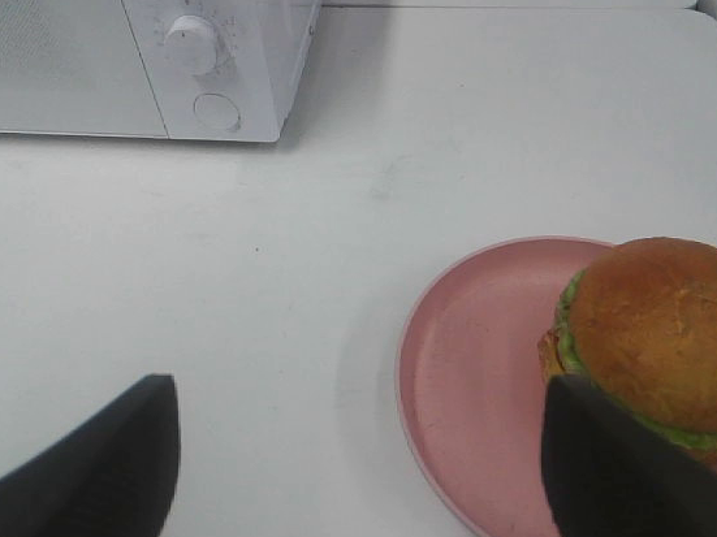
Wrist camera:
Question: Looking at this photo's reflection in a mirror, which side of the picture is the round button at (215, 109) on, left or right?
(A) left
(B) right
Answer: B

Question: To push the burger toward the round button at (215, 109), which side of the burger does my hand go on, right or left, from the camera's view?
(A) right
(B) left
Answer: A

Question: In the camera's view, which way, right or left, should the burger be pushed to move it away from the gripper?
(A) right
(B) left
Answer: A

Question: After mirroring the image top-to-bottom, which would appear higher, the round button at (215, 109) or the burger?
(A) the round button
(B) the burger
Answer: B

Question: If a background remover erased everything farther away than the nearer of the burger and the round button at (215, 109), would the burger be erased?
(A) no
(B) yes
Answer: A

